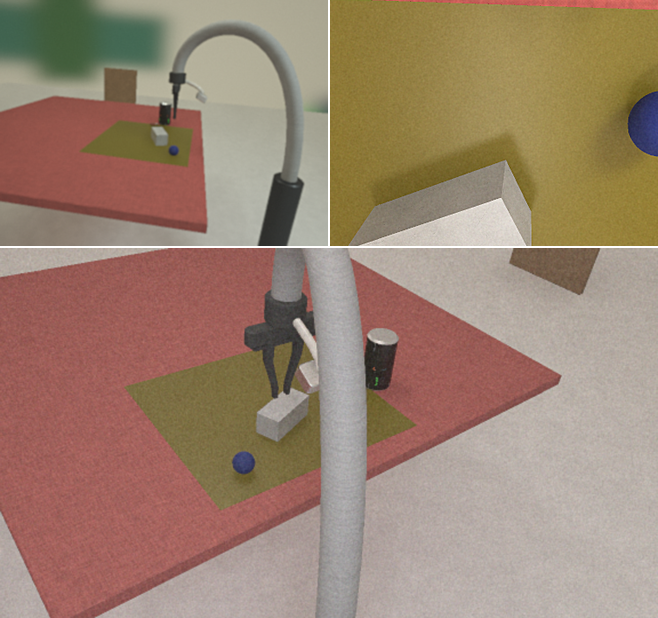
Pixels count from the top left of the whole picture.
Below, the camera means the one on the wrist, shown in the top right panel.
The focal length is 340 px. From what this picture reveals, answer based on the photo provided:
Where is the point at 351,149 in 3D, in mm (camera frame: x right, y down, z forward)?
(-98, 19, 245)

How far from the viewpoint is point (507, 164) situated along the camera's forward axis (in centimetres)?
23.7

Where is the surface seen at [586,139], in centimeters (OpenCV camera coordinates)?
(6.3, 1.1, 22.5)

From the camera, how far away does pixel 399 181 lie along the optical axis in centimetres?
25.1

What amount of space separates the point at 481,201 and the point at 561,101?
8.1 centimetres

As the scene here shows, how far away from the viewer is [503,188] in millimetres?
206

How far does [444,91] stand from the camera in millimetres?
223

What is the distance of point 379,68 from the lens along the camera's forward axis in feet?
0.725

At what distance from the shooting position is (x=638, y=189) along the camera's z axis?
9.31 inches

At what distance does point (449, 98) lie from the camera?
8.82 inches

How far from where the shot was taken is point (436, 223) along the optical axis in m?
0.205

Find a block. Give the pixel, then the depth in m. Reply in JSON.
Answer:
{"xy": [444, 231], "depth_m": 0.207}
